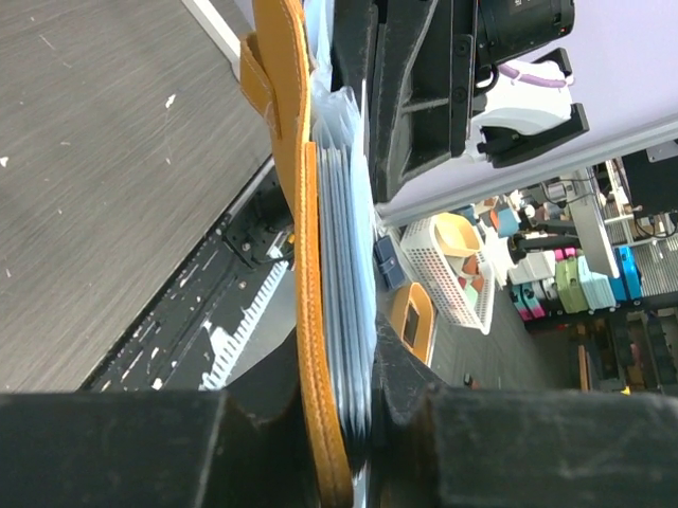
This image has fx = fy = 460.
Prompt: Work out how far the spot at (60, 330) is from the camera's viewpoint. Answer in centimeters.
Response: 42.9cm from the camera.

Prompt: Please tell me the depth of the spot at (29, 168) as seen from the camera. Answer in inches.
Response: The depth is 17.4in.

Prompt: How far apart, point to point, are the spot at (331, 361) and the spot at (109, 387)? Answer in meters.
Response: About 0.453m.

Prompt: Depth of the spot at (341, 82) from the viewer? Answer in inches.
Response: 5.8in from the camera.

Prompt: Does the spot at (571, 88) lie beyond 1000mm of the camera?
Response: No.

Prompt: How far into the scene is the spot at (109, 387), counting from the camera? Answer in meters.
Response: Estimated at 0.451m.

